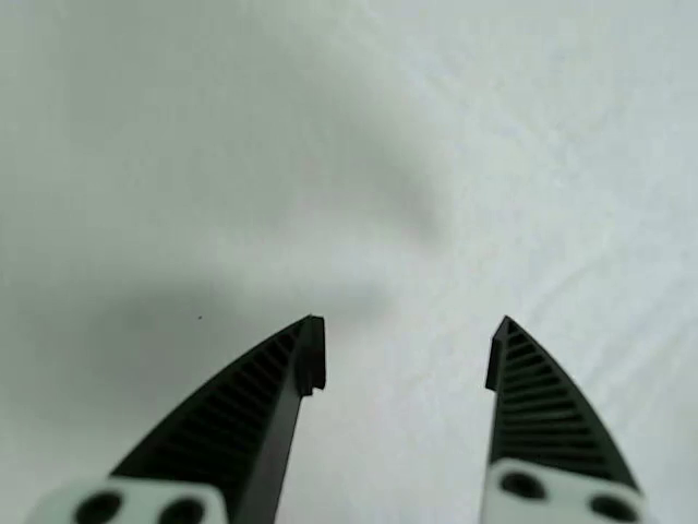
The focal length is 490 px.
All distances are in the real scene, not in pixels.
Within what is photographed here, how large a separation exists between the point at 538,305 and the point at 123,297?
0.443ft

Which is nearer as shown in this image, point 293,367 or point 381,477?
point 293,367

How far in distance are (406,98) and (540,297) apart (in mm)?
75

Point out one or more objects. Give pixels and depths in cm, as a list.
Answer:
- bare white table (360, 143): 15.3 cm

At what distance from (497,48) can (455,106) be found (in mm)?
20

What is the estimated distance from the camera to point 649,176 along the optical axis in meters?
0.149

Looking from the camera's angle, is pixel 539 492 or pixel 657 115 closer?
pixel 539 492

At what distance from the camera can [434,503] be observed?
0.168 meters

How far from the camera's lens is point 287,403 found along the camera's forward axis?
10.8cm

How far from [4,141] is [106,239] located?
4.5 centimetres

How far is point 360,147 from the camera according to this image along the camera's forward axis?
6.03 inches

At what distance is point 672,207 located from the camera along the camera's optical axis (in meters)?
0.150

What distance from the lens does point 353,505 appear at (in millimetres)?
170

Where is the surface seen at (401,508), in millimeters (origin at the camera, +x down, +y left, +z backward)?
(83, -18, -169)

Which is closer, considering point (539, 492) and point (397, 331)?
point (539, 492)

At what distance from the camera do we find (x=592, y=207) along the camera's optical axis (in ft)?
0.497

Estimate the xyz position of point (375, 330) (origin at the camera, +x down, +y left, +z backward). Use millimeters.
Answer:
(22, -9, -161)

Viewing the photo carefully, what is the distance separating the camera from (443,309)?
15.9 centimetres
